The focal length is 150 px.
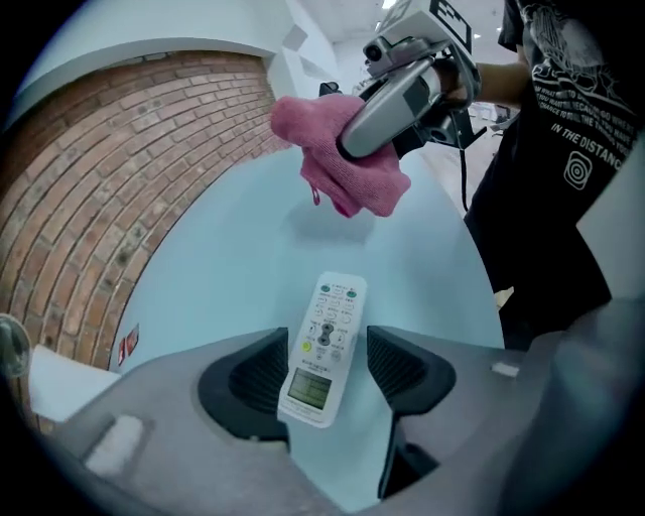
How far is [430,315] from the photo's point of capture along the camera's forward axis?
0.114 m

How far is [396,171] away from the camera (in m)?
0.114

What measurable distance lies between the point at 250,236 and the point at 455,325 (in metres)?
0.293

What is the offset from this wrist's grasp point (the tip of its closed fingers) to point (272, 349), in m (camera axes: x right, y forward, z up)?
(-0.034, -0.045, 0.006)

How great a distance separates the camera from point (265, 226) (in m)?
0.245

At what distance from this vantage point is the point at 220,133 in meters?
0.558

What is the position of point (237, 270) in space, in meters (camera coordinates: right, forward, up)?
(-0.128, 0.201, -0.026)

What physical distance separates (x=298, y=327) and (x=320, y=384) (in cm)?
5.5

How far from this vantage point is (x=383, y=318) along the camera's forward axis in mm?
124

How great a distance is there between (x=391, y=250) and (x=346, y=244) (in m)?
0.053

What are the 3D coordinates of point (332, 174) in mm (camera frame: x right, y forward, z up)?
(5, 108, 60)

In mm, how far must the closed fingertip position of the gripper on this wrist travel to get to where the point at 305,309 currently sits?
45

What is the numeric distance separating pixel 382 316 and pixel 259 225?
235 millimetres

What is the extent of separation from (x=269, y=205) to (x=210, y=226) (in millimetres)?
171

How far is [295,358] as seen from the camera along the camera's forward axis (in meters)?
0.110

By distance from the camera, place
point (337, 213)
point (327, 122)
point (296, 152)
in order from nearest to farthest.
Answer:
point (327, 122)
point (337, 213)
point (296, 152)

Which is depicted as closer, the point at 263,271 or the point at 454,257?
the point at 454,257

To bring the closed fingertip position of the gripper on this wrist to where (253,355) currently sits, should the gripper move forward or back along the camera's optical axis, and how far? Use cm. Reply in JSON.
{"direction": "back", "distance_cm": 6.0}

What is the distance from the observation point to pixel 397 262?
0.153 meters

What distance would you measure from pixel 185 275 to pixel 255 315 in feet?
0.673

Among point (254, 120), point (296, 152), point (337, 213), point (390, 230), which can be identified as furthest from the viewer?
point (254, 120)

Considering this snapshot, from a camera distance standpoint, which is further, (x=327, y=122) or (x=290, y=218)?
(x=290, y=218)

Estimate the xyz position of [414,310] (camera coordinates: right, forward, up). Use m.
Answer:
(0.080, 0.121, -0.053)

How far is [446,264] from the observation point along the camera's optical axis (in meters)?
0.136

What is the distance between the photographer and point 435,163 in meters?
1.539

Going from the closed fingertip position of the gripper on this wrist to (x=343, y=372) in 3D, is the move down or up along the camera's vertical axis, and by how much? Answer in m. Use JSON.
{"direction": "down", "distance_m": 0.039}

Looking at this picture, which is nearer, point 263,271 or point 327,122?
point 327,122
